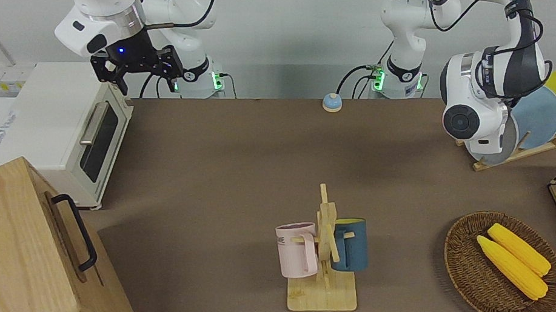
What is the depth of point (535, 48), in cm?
67.7
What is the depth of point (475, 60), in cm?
72.6
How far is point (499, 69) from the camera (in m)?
0.693
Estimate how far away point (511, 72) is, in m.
0.680
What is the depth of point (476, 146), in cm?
86.1
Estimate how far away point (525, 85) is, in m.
0.682
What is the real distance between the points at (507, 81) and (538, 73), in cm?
5.0
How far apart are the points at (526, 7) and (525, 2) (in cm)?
1.1
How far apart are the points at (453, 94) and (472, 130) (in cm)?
8.1
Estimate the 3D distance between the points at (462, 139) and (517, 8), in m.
0.260
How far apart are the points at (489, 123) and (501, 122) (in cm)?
9.3
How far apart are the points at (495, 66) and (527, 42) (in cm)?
6.5
